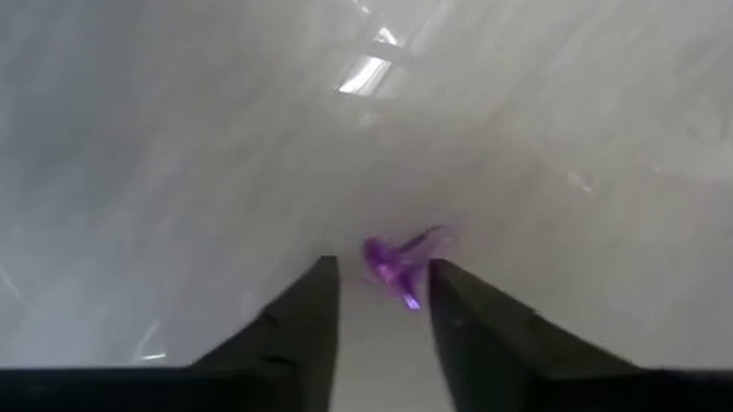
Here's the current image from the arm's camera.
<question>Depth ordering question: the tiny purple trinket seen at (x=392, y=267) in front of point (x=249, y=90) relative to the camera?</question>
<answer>no</answer>
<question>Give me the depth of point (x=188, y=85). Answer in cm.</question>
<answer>around 9 centimeters</answer>
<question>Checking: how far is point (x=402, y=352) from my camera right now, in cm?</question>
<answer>around 12 centimeters</answer>
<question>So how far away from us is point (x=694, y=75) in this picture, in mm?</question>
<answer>around 114 millimeters</answer>
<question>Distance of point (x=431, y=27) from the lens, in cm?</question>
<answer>around 9 centimeters</answer>
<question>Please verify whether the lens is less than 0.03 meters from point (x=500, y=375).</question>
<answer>no</answer>
